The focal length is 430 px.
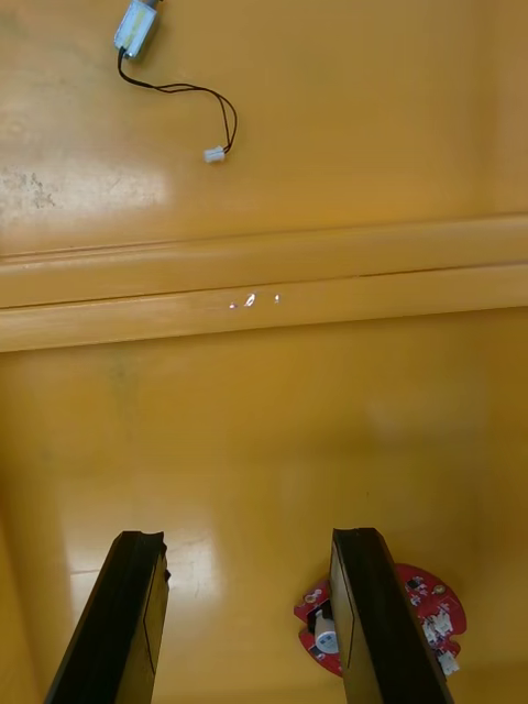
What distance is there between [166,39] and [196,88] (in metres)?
0.024

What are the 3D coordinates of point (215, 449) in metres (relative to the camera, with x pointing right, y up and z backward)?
(-0.020, -0.057, -0.227)

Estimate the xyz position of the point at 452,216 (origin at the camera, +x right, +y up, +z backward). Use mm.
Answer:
(96, 60, -207)

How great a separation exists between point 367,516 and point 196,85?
0.234m

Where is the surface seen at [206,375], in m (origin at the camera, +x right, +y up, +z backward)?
(-0.024, -0.017, -0.219)

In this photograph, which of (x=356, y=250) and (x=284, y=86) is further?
(x=284, y=86)

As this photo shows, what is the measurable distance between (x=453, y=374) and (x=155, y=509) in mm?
174

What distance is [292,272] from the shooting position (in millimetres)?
147

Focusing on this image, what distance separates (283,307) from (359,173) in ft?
0.310

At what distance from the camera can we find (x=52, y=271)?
0.145 meters

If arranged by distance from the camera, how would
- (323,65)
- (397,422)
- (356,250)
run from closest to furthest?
(356,250) → (323,65) → (397,422)

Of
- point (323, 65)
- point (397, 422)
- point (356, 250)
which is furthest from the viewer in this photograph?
point (397, 422)

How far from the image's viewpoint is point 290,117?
19.7cm

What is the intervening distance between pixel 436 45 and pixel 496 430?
0.191 meters

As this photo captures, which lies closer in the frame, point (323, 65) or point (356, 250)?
point (356, 250)

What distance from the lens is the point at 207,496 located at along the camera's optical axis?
23.3 cm

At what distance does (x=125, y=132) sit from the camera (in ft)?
0.644

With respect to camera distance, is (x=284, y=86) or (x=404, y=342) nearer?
(x=284, y=86)

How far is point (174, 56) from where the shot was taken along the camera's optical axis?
19.1 centimetres

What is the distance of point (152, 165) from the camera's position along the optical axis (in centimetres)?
20.0

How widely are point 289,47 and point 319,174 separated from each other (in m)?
0.056

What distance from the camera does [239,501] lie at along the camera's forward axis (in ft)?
0.766

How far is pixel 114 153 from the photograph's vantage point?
0.198 m
